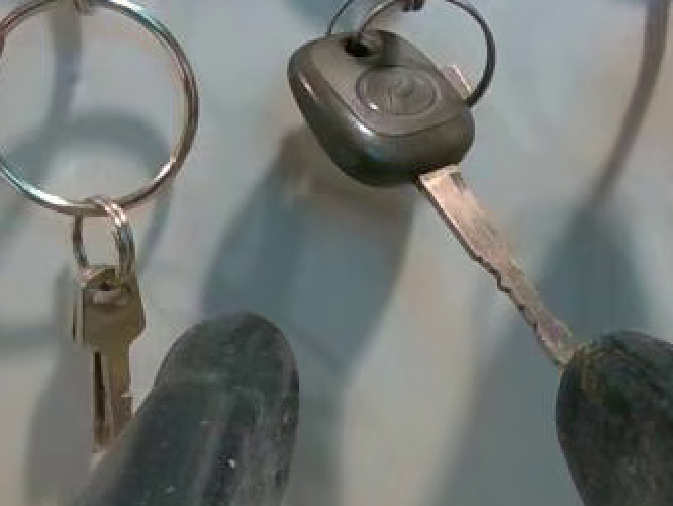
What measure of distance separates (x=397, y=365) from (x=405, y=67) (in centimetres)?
6.6

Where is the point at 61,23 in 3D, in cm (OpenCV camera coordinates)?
(-5.3, -4.4, 16.1)

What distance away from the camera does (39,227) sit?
170mm

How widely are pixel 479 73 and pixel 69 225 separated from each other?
90mm

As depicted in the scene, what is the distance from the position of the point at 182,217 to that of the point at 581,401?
3.99 inches

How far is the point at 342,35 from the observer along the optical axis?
0.156m

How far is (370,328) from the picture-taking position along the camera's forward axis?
17.9 cm

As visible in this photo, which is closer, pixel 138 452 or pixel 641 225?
pixel 138 452

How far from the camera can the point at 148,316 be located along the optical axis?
175 mm

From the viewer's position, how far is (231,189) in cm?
17.0

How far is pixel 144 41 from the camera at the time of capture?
0.533 ft

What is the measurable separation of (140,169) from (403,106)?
56 mm

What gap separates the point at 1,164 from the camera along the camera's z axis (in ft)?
0.535

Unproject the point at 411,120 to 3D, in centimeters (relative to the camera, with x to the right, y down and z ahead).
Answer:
(1.4, -2.4, 14.8)

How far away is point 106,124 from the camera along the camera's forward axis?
0.165m

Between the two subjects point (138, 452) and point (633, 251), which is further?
point (633, 251)

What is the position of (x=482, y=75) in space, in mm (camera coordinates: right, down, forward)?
(30, -36, 168)

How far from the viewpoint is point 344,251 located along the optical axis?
0.175m

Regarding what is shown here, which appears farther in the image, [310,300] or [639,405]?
[310,300]

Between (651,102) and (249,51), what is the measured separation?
0.085 meters

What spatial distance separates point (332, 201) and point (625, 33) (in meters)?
0.070
